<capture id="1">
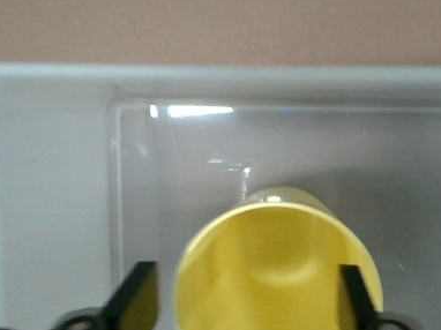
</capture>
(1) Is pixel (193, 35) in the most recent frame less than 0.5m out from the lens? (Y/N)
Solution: Y
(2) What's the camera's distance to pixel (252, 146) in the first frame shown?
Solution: 0.250m
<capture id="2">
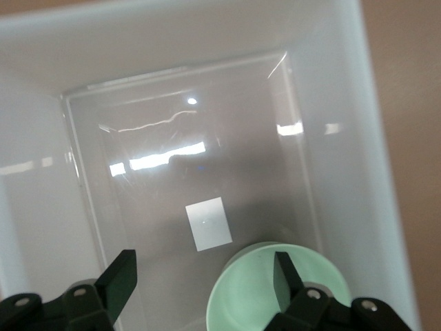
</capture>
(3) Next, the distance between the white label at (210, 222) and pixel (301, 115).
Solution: 0.138m
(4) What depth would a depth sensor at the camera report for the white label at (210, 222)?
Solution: 0.261m
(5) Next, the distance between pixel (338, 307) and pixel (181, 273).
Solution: 0.183m
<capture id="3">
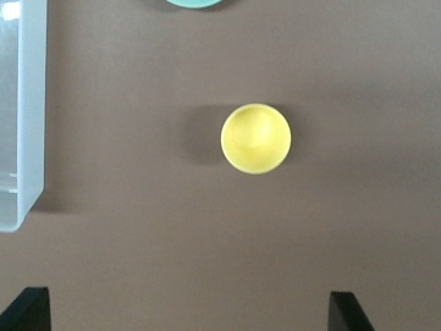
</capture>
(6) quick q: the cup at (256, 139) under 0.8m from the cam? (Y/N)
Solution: Y
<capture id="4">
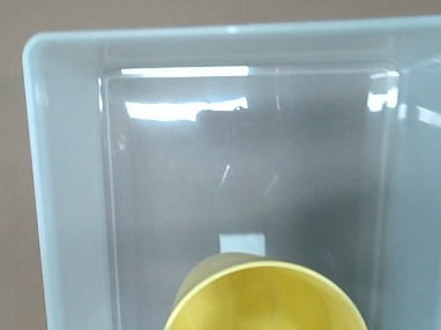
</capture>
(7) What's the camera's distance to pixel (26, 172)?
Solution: 0.361m
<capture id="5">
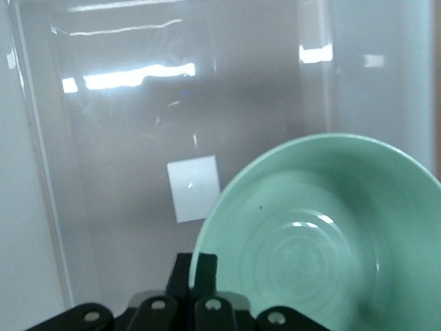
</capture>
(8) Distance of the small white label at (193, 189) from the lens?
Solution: 0.286m
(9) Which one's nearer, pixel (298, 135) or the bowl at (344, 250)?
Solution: The bowl at (344, 250)
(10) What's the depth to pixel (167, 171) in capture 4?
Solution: 0.355m
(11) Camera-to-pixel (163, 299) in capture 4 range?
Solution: 0.366m
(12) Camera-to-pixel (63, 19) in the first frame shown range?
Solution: 0.260m
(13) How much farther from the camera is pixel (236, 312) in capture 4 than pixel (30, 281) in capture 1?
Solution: 0.077m
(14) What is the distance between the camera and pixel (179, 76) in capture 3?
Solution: 0.589m
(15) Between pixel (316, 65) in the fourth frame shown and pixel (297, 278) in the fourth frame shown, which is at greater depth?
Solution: Pixel (316, 65) in the fourth frame shown
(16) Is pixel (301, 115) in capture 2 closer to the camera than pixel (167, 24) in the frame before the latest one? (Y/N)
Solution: Y
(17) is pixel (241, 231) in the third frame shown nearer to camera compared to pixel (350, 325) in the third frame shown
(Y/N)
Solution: N
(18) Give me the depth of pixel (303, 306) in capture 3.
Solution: 0.671m
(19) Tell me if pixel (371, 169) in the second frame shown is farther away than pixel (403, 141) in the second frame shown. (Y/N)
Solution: N
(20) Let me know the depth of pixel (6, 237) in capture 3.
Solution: 0.630m
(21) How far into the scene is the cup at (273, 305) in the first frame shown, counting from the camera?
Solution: 0.234m
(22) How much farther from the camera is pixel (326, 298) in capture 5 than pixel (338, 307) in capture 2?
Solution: 0.088m
